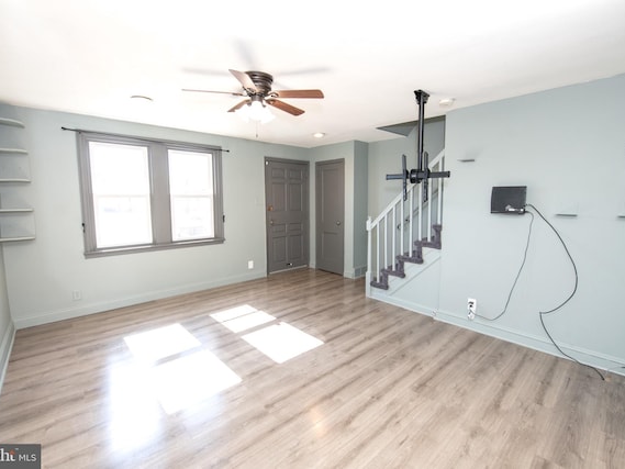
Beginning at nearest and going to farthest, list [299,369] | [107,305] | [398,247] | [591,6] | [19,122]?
[591,6] < [299,369] < [19,122] < [107,305] < [398,247]

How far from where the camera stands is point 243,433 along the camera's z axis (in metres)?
1.96

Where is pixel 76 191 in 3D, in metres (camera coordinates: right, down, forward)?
(-2.82, -0.51, 3.74)

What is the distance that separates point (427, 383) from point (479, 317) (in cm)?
133

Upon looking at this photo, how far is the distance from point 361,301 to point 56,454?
339cm

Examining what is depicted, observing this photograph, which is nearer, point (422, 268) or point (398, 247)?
point (422, 268)

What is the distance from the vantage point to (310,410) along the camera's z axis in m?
2.16

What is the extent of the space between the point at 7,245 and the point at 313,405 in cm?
366

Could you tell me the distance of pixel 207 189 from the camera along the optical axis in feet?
16.0

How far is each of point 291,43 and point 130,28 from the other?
3.10ft

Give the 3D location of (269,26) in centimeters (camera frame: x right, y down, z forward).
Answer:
(-25, -120, 179)

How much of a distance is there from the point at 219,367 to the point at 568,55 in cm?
358

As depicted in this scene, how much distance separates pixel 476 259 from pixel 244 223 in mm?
3571

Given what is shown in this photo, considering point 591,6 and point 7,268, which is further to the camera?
point 7,268

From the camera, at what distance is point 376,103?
128 inches

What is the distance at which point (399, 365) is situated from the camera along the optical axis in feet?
8.92

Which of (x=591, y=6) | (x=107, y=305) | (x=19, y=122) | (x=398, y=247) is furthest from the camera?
(x=398, y=247)

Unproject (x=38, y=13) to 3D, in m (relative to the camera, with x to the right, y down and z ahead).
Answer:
(-1.47, -1.19, 1.68)

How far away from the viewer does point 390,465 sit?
171 cm

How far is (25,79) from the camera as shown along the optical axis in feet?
8.52

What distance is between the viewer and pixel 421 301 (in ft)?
13.0

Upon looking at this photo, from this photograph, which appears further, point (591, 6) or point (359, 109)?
point (359, 109)

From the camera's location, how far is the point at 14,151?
3171 millimetres
